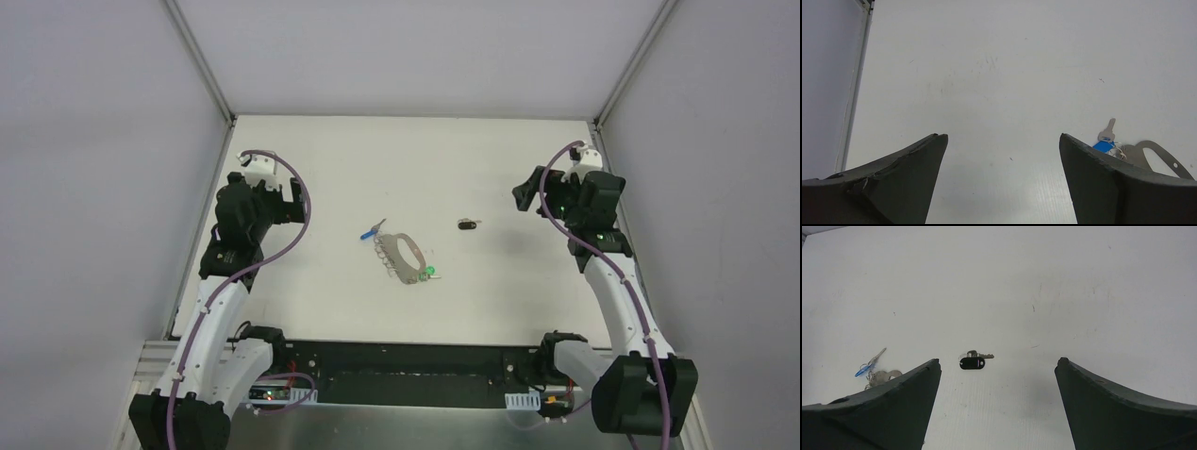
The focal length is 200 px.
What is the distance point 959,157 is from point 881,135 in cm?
16.2

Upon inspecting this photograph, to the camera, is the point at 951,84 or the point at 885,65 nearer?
the point at 951,84

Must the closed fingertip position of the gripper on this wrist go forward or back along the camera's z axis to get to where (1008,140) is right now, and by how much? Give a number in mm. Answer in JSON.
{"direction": "forward", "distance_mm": 213}

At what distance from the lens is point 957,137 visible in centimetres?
37.1

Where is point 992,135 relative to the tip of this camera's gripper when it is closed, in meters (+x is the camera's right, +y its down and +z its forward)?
(-0.015, 0.021, 0.218)

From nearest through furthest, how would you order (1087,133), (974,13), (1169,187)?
(1169,187) < (1087,133) < (974,13)

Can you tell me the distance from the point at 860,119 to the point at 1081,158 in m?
0.434

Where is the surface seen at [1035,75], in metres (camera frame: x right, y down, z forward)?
(0.066, -0.076, 0.402)

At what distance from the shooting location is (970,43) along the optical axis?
440 mm

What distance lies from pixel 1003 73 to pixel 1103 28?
0.238 metres

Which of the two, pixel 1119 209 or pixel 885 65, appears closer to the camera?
pixel 1119 209

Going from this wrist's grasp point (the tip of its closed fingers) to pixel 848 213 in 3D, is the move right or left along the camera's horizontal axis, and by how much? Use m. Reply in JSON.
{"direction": "left", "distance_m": 0.045}

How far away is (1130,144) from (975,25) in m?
0.394

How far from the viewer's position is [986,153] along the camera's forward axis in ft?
1.172

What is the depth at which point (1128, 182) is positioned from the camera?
0.067 m

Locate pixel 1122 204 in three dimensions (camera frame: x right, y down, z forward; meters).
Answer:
(0.042, 0.032, 0.070)

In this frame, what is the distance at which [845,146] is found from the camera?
399mm

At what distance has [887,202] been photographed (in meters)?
0.079

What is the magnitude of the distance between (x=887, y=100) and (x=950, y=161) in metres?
0.187

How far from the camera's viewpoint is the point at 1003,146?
1.180ft

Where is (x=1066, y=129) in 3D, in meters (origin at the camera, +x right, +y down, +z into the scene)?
(0.116, 0.028, 0.362)

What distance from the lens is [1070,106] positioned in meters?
0.375

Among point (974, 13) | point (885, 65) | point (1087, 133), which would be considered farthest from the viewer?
point (974, 13)

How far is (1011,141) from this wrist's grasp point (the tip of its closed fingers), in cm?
21.5

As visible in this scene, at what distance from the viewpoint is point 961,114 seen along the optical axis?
38.6cm

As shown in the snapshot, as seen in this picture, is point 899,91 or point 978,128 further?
point 899,91

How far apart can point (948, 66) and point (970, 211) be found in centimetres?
28.4
